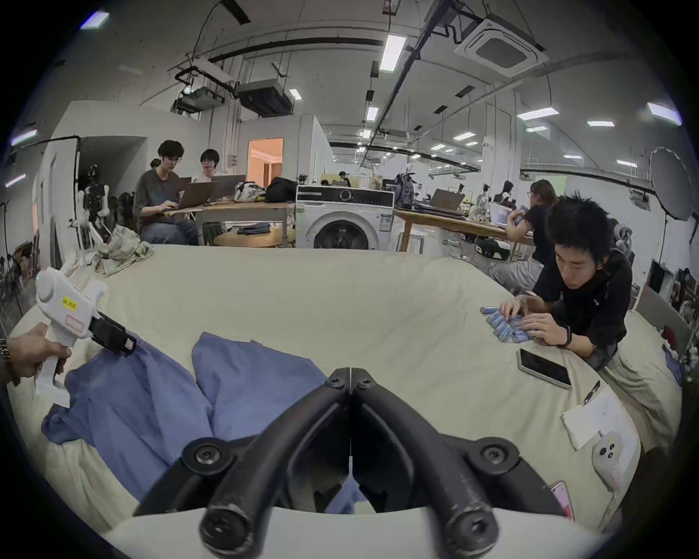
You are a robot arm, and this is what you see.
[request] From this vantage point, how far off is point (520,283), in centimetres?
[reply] 102.5
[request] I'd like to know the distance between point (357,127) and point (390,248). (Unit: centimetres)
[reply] 741.0
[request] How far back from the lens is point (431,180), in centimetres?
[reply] 679.9
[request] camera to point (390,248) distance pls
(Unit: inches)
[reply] 50.5
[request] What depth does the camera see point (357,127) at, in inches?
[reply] 249.0
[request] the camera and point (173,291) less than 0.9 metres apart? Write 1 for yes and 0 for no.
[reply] 1
